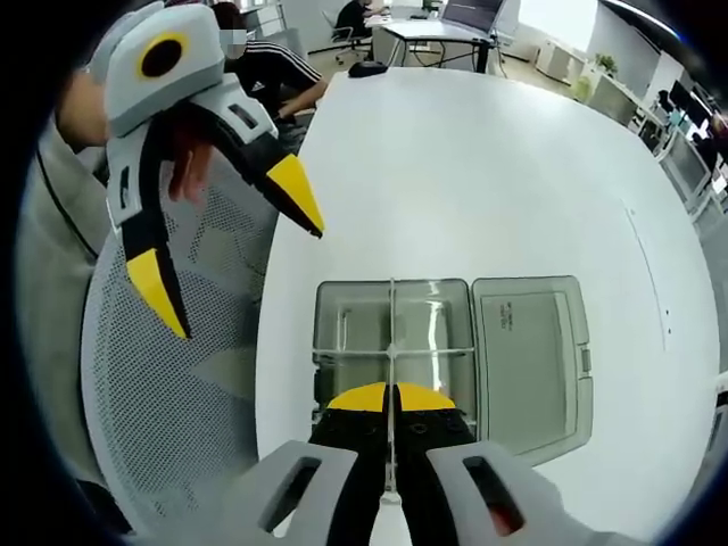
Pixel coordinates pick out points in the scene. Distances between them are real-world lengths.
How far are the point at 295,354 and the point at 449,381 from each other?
5.62 inches

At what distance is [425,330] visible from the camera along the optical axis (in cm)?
20.8

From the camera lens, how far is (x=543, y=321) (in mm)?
179

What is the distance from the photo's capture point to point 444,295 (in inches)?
7.35

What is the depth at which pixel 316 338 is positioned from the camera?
166mm

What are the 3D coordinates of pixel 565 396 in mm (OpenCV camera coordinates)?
(169, 110, 151)

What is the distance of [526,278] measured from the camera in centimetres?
17.9

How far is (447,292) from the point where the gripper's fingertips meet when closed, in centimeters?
8.2

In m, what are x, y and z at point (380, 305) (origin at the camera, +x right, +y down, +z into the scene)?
(-0.001, 0.027, 0.219)

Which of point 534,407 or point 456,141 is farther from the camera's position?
point 456,141

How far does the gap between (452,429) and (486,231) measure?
0.737ft

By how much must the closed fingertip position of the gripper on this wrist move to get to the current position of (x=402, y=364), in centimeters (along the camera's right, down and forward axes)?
(0.6, 2.1, 7.0)

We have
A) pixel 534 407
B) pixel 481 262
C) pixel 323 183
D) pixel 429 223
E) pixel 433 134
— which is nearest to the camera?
pixel 534 407

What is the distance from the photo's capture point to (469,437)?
0.198ft

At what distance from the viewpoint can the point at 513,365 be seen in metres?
0.169

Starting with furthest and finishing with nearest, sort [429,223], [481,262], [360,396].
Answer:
1. [429,223]
2. [481,262]
3. [360,396]

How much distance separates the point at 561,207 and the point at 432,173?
0.619 feet

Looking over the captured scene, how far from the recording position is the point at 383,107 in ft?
1.182

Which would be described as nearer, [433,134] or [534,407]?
[534,407]

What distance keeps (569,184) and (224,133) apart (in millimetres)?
427

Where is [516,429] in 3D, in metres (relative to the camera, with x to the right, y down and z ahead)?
(0.112, 0.127, 0.146)

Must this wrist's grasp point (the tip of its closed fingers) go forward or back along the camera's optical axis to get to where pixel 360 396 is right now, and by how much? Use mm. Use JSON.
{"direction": "back", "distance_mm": 38}

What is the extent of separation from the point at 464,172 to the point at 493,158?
64 millimetres

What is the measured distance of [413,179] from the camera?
0.279 m

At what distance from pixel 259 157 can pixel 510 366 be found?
0.230m

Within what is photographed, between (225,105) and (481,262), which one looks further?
(481,262)

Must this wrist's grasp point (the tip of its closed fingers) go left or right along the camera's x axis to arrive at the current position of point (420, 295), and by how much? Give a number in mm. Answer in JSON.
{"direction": "right", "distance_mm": 21}
